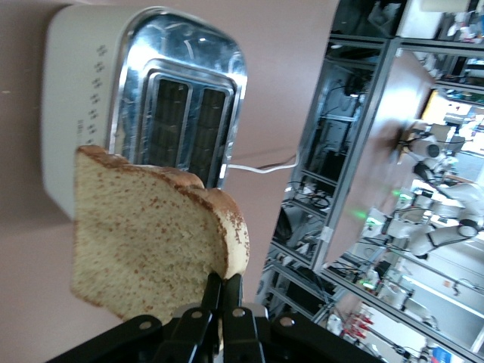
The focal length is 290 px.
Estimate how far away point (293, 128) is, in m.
0.79
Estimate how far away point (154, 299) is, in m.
0.17
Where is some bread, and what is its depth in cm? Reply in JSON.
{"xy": [155, 231], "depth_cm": 16.5}
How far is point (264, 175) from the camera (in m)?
0.77
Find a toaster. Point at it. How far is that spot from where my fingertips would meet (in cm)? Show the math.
Where the fingertips would meet: pixel (224, 289), depth: about 16.4 cm
Toaster: pixel (145, 83), depth: about 23.4 cm
Ahead = object depth - fingertip depth = 23.4 - 16.4 = 7.0 cm
Right of the fingertips: about -6.8 cm
Down from the fingertips: about -13.9 cm
Total distance = sqrt(ahead^2 + right^2 + down^2) = sqrt(7.0^2 + (-6.8)^2 + (-13.9)^2) = 17.0 cm
